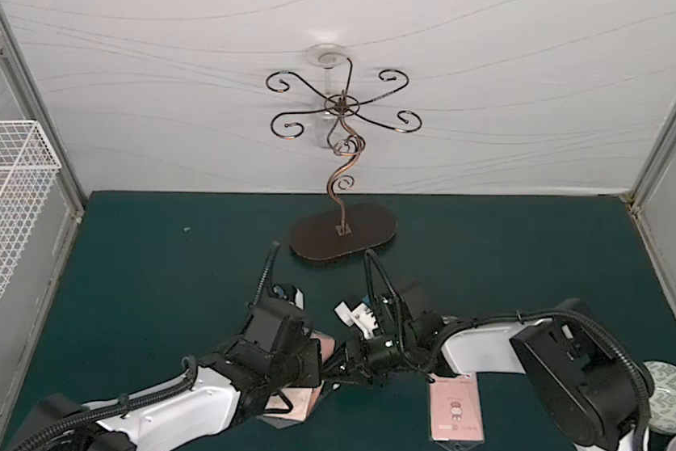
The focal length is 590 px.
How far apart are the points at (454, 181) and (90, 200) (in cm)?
76.3
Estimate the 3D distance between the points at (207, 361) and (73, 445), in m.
0.193
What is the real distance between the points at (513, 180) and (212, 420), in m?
0.848
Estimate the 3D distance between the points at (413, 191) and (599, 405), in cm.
73.7
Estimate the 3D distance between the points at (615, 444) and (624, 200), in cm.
82.1
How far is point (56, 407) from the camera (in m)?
0.483
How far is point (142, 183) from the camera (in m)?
1.233
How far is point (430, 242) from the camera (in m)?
1.177
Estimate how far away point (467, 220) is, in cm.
120.0
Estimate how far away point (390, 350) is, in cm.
88.5
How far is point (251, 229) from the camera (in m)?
1.184
